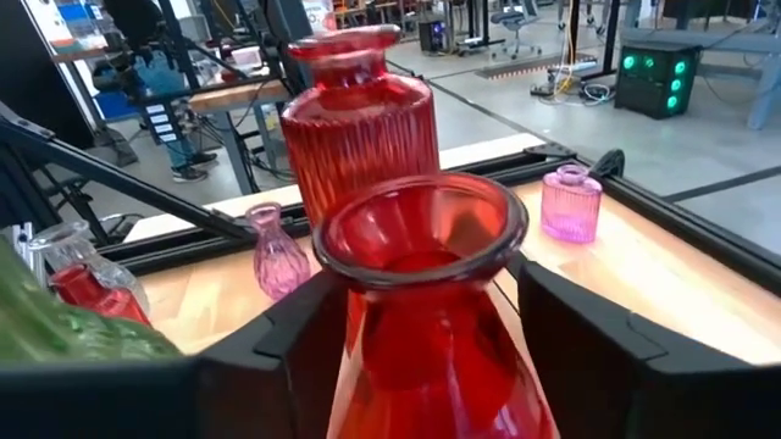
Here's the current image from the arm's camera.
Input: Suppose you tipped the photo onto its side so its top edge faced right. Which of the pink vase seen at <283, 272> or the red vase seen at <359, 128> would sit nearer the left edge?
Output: The pink vase
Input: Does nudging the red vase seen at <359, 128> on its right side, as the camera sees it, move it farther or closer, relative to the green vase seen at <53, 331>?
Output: Closer
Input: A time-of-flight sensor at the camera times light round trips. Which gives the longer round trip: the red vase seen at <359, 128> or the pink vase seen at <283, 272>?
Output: The pink vase
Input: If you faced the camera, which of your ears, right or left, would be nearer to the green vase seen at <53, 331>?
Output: Right
